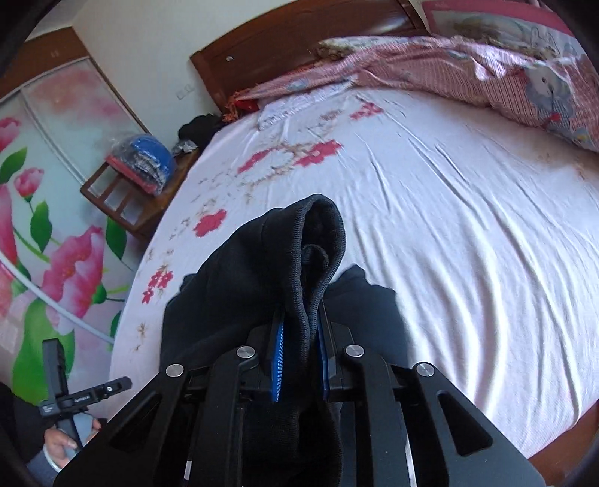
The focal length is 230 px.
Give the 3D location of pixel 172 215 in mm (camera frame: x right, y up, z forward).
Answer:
(-434, 122, 697)

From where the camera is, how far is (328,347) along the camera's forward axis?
0.078 meters

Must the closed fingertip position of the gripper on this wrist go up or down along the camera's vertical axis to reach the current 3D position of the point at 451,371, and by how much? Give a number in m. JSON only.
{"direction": "down", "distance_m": 0.071}

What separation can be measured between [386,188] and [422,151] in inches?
4.65

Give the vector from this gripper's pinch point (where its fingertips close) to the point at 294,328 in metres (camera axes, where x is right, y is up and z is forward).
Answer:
(-0.004, 0.004, -0.035)

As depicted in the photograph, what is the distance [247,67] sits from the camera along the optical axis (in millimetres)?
1310

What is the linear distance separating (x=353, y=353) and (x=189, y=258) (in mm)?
464

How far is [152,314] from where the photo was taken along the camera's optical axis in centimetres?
40.6

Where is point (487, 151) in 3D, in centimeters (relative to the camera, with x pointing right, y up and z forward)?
(32.2, 17.2, 27.2)

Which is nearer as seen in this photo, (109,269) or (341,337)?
(341,337)

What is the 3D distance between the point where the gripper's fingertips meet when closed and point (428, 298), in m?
0.150

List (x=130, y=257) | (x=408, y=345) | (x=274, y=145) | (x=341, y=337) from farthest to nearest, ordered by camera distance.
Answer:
1. (x=130, y=257)
2. (x=274, y=145)
3. (x=408, y=345)
4. (x=341, y=337)

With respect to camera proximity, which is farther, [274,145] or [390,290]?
[274,145]

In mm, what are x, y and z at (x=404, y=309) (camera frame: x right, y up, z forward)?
(106, -58, 212)

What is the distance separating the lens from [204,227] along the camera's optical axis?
1.673ft

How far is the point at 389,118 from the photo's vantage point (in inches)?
18.12

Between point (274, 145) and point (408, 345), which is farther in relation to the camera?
point (274, 145)

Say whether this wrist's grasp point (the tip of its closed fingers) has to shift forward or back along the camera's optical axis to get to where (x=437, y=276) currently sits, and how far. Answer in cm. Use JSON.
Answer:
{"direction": "forward", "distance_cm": 8.5}

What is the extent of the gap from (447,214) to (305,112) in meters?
0.689

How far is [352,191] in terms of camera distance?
35.4 centimetres

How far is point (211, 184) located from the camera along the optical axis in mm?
677

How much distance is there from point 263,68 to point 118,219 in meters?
1.438

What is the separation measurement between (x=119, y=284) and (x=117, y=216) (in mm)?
485

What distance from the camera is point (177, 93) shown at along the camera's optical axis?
1.453m

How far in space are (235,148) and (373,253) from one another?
2.490 feet

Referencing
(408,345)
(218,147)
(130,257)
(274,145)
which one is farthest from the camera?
(130,257)

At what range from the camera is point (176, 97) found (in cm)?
147.8
